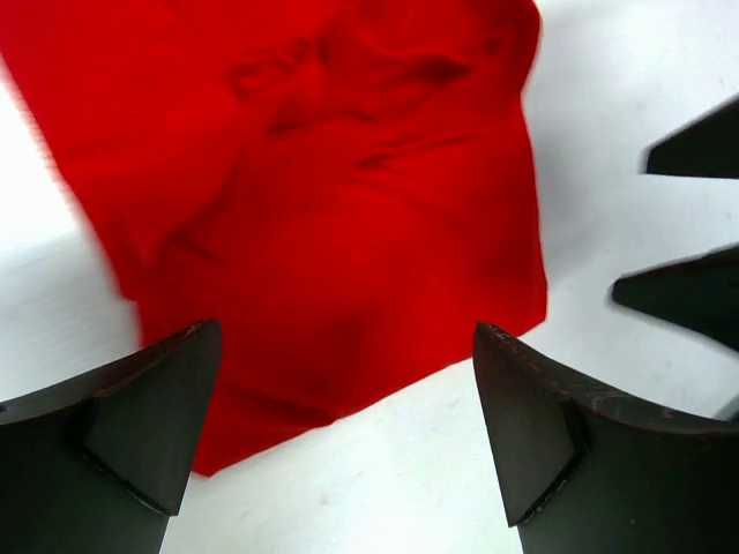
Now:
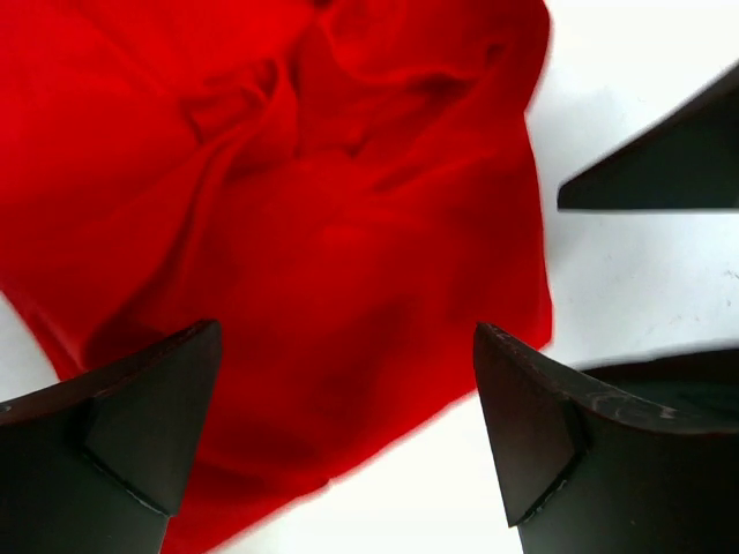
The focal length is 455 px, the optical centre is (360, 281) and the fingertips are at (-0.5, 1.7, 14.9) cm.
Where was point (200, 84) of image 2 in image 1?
[246, 55]
